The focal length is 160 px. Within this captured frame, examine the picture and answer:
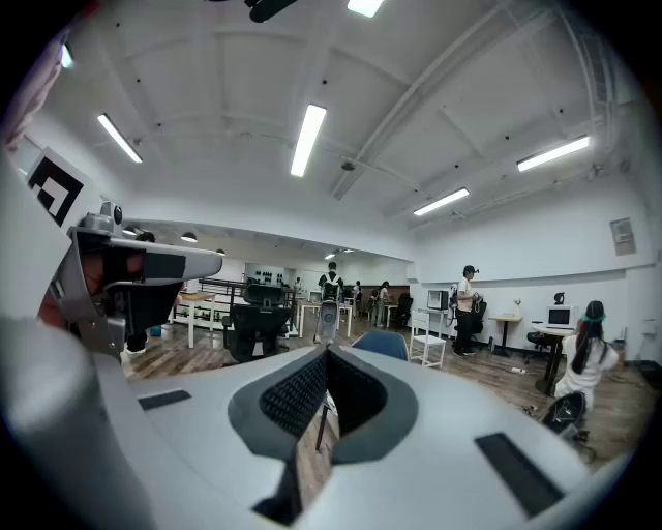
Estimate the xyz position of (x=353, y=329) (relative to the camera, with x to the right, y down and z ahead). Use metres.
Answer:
(0.613, 1.724, 4.054)

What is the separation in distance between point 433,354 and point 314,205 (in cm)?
383.3

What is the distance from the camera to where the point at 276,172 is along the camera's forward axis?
299.0cm

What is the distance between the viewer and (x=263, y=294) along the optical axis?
1.179m

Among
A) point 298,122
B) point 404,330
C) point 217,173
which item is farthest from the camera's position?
point 404,330

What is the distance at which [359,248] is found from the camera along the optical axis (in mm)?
3657

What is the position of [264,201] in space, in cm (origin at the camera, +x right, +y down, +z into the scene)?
(-139.5, -136.8, 300.4)

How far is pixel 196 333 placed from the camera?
2057 mm

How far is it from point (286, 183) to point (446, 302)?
183.70 inches

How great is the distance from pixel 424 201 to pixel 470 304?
237.0 centimetres

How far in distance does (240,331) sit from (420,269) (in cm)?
454.5

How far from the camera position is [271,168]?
2.868 metres

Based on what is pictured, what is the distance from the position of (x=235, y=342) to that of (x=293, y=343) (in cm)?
160.7

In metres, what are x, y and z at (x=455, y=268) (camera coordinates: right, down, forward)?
(3.011, 0.054, 3.182)

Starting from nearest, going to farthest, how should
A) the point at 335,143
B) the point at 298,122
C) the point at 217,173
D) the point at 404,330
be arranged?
the point at 298,122 → the point at 335,143 → the point at 217,173 → the point at 404,330

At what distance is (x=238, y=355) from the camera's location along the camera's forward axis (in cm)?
113.7

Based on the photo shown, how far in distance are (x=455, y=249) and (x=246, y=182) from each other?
5047mm

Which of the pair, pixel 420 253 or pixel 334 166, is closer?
pixel 334 166

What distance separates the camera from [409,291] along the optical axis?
4619 millimetres

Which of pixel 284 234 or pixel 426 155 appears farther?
pixel 284 234

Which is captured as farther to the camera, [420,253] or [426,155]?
[420,253]

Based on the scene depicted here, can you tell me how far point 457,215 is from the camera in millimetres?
2805

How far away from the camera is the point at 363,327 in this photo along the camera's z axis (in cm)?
436.9
